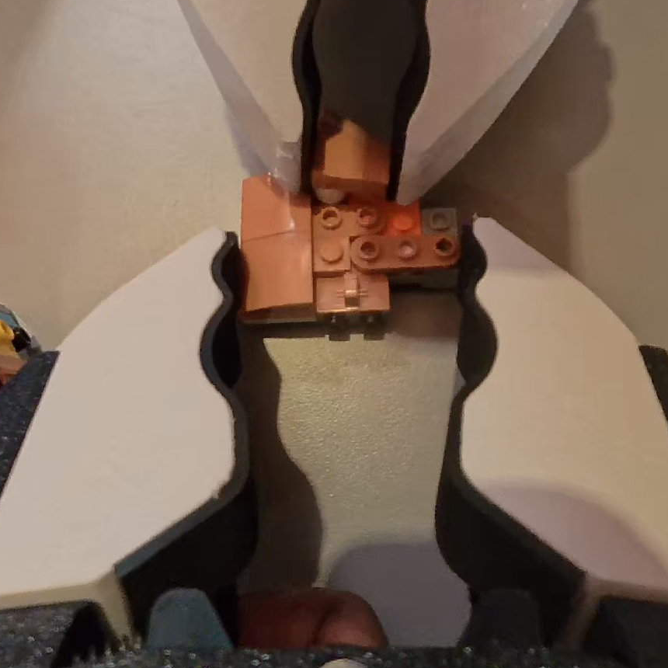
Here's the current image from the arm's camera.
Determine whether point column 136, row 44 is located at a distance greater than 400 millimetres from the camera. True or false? False.
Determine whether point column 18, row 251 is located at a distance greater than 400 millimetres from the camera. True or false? False.
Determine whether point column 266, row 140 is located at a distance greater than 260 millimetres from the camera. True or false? False.
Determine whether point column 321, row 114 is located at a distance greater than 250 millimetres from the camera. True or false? False.
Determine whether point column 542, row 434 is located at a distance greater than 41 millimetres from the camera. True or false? True.
